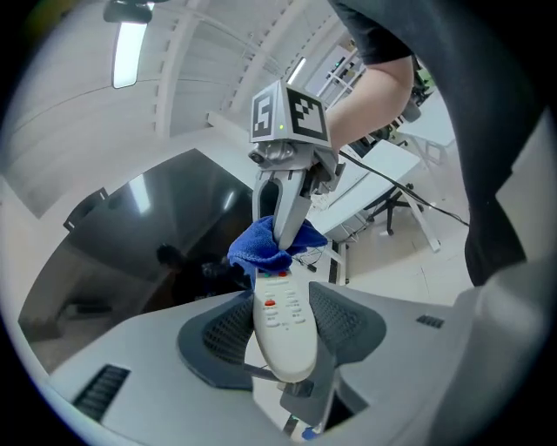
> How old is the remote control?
The photo can't show its age.
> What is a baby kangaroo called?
A joey.
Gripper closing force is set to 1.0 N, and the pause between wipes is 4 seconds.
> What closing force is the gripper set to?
The gripper's closing force is set to 1.0 N.
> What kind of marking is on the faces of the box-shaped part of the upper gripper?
The faces carry black-and-white square patterns that look like printed tracking markers.
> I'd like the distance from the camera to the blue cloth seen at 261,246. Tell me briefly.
Measured from the camera, the blue cloth seen at 261,246 is 0.129 m away.
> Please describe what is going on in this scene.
In a bright white room with tables, a gripper at the bottom of the view holds a pale remote control. A second gripper, with a person's arm beside it, reaches in from above with a blue cloth at the end of the remote. A large dark glossy screen is on the left.
